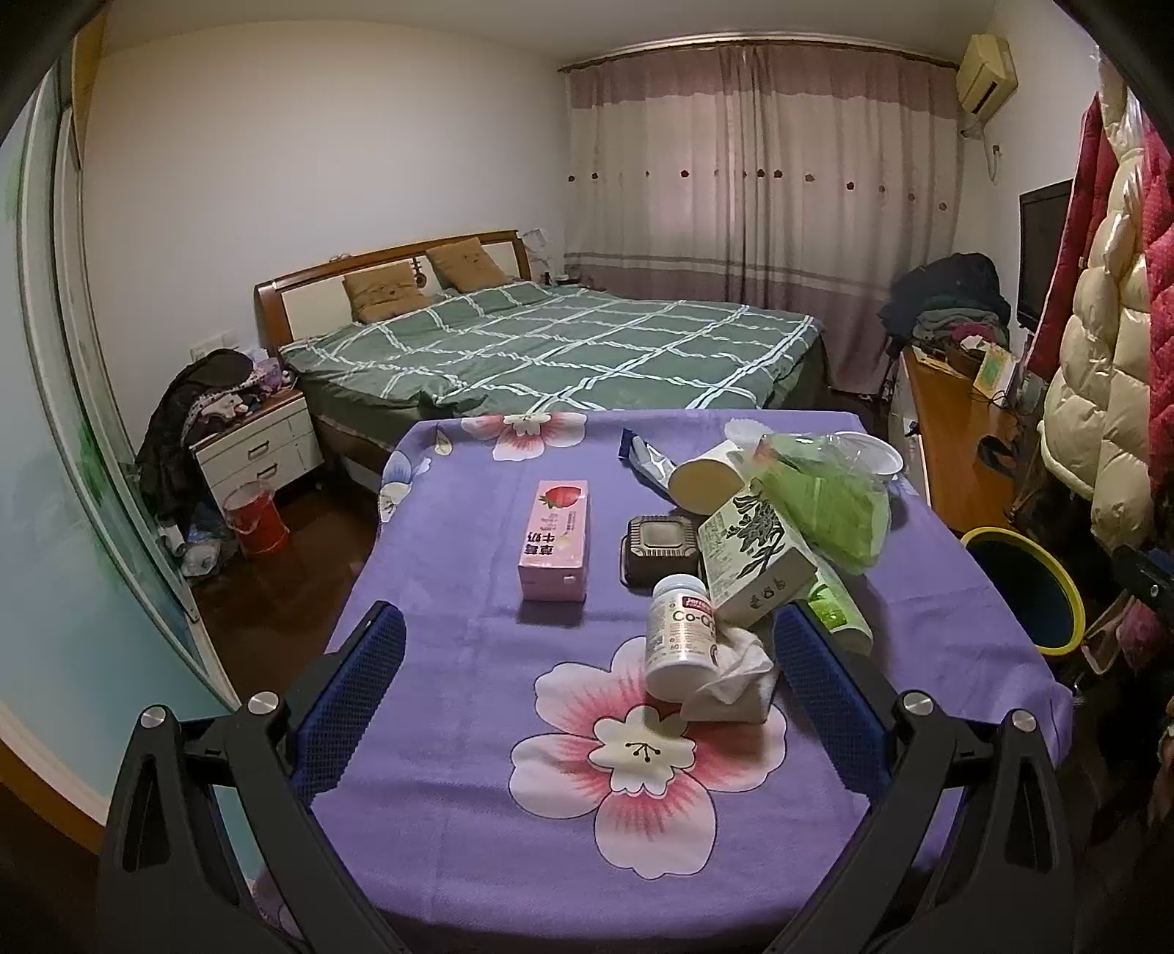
Give me the range from the camera to the red bucket near [250, 511]. Give it in cm. Roughly is fine.
Answer: 143
Can you see whether the pink milk carton near [552, 568] or the nightstand near [271, 445] is farther from the camera?
Answer: nightstand
Measured side to side, is the pink milk carton near [552, 568] larger than 2 cm?
Answer: yes
Estimate the true distance between the red bucket near [250, 511] and the pink milk carton near [552, 568]. Give it in cm. Roughly is fine.
Answer: 169
I want to know how far the paper cup near [711, 478] is from the camera. Give it in cm. Roughly is fine.
Answer: 41
